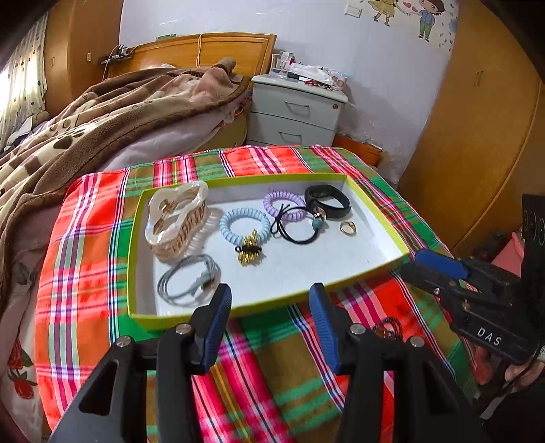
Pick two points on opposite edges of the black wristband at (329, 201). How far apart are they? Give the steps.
True span ≈ 6.3 cm
Opposite edges: (305, 190), (349, 211)
Span in the image = √((349 − 305)² + (211 − 190)²) = 49 px
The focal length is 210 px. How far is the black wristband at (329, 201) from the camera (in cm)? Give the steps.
Distance from the camera = focal length × true span / span in the image = 210 × 6.3 / 49 = 27.0 cm
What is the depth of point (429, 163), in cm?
89.3
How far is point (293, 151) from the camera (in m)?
0.36
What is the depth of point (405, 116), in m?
0.96
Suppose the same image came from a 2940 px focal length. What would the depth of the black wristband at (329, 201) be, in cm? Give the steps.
Distance from the camera = focal length × true span / span in the image = 2940 × 6.3 / 49 = 378.0 cm
